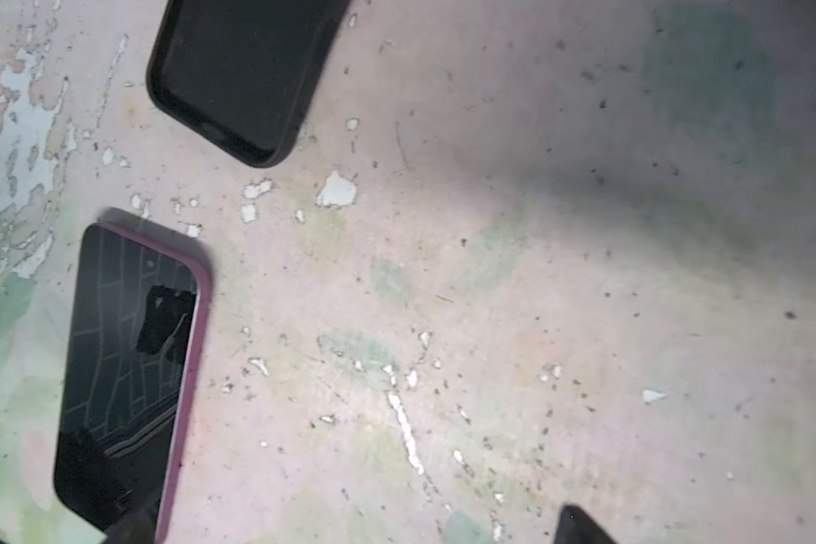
After turning this image 90 degrees to the right, is the purple-edged phone in the bottom or top half?
Top
For the purple-edged phone to be kept by the crop, which half of the frame should be trimmed off, right or left?
Right
